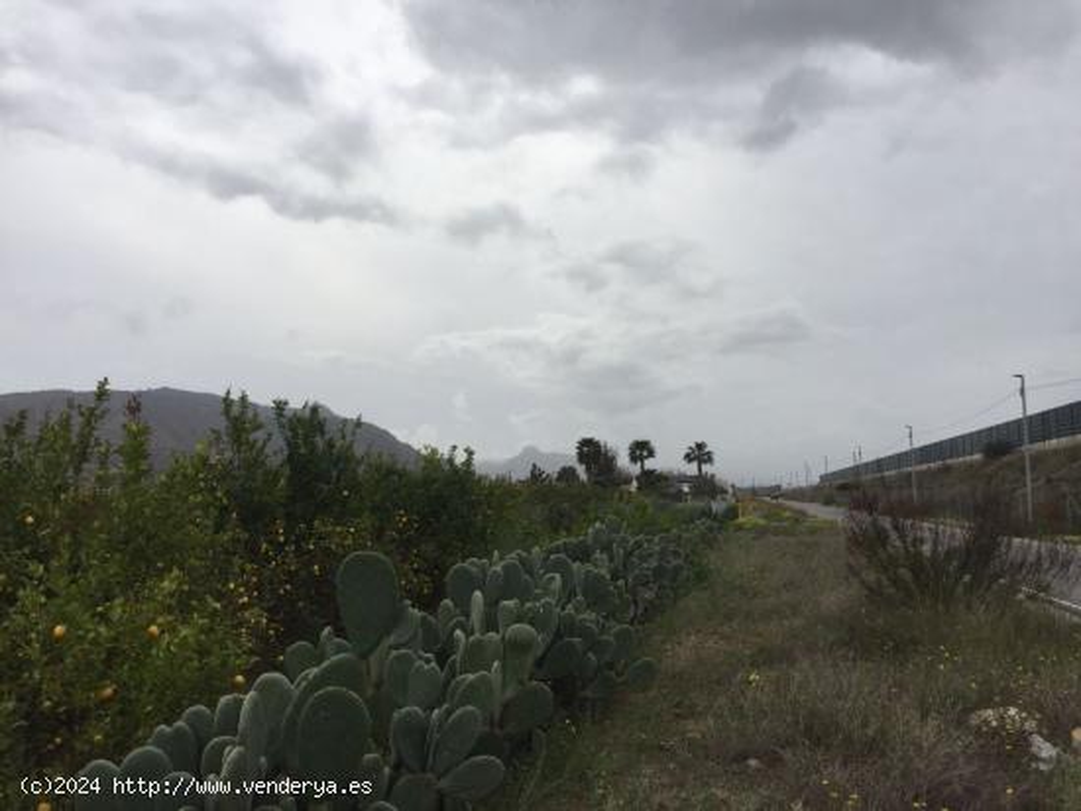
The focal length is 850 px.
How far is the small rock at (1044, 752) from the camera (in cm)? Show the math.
Edge pixels: (1028, 737), (1058, 759)
Real size ≈ 19.4 cm
Size in the image = sqrt((1058 - 1028)^2 + (759 - 737)^2) = 37 px
Depth = focal length * real size / size in the image = 850 * 19.4 / 37 = 445.7 cm
